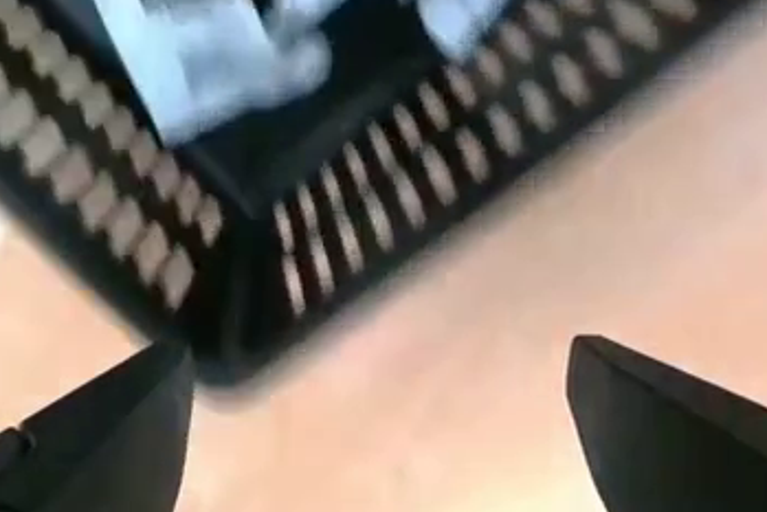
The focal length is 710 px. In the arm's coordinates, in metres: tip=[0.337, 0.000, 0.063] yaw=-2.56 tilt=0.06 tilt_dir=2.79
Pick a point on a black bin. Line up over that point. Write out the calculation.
Black bin: pixel (260, 251)
Where the gripper would land: (366, 310)
Offset right in the picture ≈ -0.020 m
Offset up in the picture ≈ -0.001 m
Picture right, in the arm's axes = (cos(yaw), sin(yaw)) = (cos(-2.56), sin(-2.56)) = (-0.836, -0.549)
Picture up, in the arm's axes = (-sin(yaw), cos(yaw)) = (0.549, -0.836)
Move = offset right * picture right + offset up * picture up = -0.020 * (-0.836, -0.549) + (-0.001) * (0.549, -0.836) = (0.016, 0.012) m
Target = tip + move = (0.337, 0.000) + (0.016, 0.012) = (0.353, 0.012) m
Distance to move = sqrt(0.016^2 + 0.012^2) = 0.02000 m
Lined up before moving (within 0.02 m)? 0.02000 >= 0.02, so no
